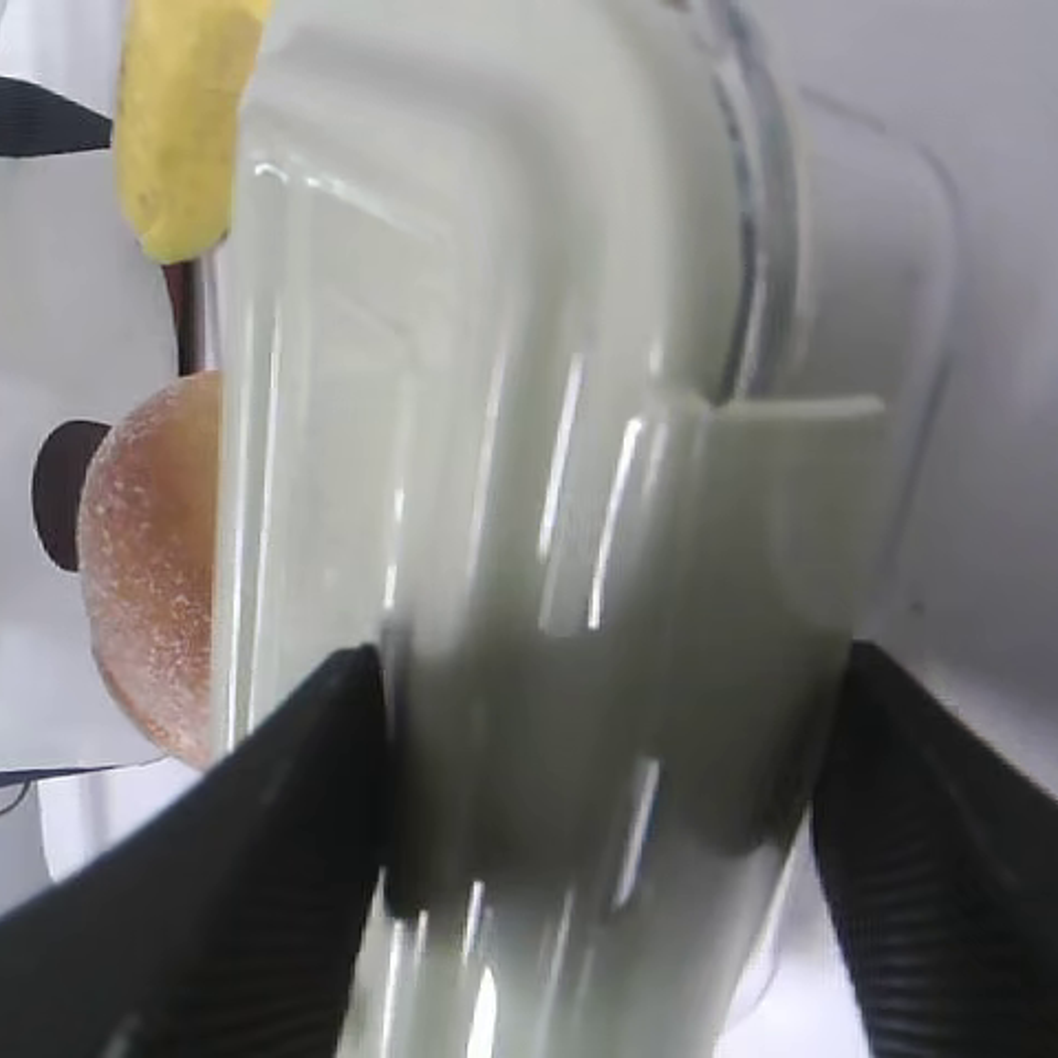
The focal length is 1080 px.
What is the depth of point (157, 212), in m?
0.31
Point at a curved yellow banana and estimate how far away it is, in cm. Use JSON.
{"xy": [188, 60], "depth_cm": 26.0}
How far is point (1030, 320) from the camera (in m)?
0.12
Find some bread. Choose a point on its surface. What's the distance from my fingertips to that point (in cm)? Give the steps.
Where the fingertips would meet: pixel (600, 715), depth ≈ 12.1 cm
Bread: pixel (153, 474), depth ≈ 23.9 cm
Forward = object depth - fingertip depth = 23.9 - 12.1 = 11.8 cm
Right of the fingertips ≈ -10.0 cm
Down from the fingertips ≈ -2.8 cm
Distance = sqrt(forward^2 + right^2 + down^2) = sqrt(11.8^2 + (-10.0)^2 + (-2.8)^2) = 15.7 cm
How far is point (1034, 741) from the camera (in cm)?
12.2
